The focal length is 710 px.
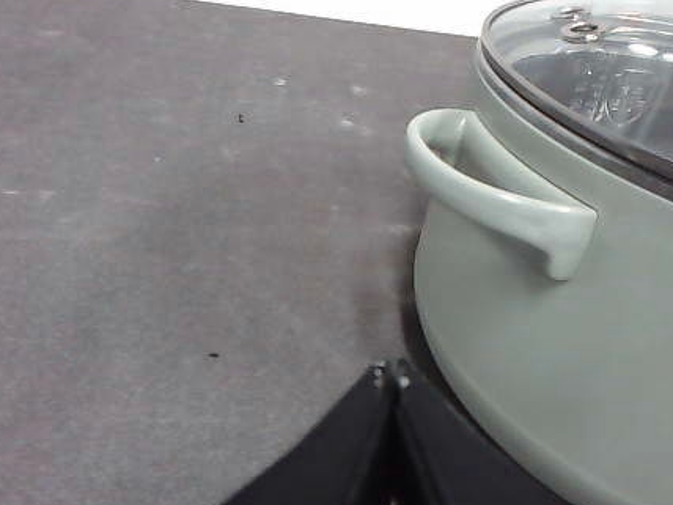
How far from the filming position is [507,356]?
250 millimetres

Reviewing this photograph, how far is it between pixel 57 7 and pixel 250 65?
186mm

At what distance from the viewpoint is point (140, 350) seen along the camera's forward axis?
304 millimetres

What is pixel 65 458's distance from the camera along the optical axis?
0.26m

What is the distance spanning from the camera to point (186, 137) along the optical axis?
0.47 m

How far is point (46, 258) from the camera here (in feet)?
1.14

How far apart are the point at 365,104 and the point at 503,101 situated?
334 millimetres

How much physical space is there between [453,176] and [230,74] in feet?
1.26

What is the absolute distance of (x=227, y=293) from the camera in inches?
13.44

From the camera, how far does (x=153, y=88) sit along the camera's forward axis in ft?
1.73

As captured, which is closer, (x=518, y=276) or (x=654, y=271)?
(x=654, y=271)

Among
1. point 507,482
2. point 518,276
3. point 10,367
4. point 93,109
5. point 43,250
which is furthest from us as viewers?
point 93,109

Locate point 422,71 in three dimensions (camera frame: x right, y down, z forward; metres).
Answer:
(0.078, -0.165, 0.642)

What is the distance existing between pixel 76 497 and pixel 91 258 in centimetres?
13.4

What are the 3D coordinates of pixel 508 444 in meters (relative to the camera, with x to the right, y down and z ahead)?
(0.063, 0.071, 0.260)

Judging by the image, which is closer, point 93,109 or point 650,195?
point 650,195

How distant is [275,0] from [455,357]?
0.56m

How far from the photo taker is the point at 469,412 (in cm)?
28.9

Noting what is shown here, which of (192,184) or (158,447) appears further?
(192,184)

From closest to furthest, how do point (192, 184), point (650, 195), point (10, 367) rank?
point (650, 195), point (10, 367), point (192, 184)

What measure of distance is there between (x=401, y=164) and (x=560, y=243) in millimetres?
275

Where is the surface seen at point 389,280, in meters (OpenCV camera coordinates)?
(0.027, 0.015, 0.366)

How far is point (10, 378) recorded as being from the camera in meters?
0.28
